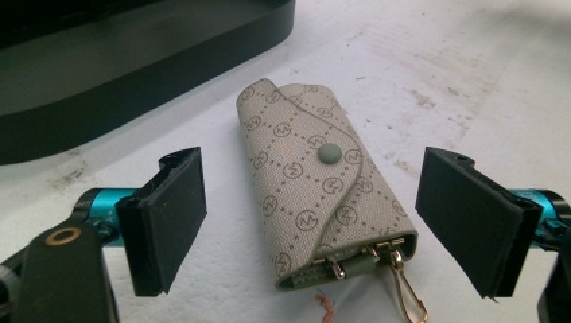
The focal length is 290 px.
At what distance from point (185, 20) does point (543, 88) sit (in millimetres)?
306

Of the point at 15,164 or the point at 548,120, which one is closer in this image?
the point at 15,164

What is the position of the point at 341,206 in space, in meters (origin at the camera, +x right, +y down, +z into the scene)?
(0.022, 0.018, 0.115)

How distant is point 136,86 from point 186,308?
12.4 centimetres

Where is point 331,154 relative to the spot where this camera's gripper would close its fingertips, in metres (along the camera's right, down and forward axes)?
(0.009, -0.009, 0.010)

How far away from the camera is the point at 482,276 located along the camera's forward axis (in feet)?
0.242

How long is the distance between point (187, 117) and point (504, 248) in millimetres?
165

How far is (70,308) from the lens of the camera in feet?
0.145

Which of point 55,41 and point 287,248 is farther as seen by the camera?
point 55,41

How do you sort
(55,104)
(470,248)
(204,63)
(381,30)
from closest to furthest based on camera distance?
1. (470,248)
2. (55,104)
3. (204,63)
4. (381,30)

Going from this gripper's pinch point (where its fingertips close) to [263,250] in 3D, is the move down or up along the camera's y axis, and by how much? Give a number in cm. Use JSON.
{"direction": "down", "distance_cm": 3.3}

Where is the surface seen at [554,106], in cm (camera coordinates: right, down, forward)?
(20.1, -4.0, 21.5)

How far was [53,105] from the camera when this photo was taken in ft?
0.464

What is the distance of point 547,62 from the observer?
26.1 centimetres

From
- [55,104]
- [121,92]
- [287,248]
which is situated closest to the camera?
[287,248]

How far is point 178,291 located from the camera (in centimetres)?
11.6

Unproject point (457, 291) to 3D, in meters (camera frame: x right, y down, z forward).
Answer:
(0.072, 0.054, 0.120)

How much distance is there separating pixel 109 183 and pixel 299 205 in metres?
0.098

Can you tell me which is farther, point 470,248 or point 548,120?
point 548,120

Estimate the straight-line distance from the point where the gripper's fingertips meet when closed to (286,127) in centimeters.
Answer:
3.5

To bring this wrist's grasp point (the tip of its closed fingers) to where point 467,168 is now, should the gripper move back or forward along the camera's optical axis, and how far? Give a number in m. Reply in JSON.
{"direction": "back", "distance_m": 0.029}

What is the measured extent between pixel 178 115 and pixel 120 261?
0.331 feet

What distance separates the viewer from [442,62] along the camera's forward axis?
250 mm

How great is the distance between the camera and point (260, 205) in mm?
123

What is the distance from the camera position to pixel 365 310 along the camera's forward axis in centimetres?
11.5

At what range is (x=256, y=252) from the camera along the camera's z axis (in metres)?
0.129

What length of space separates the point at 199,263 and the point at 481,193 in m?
0.106
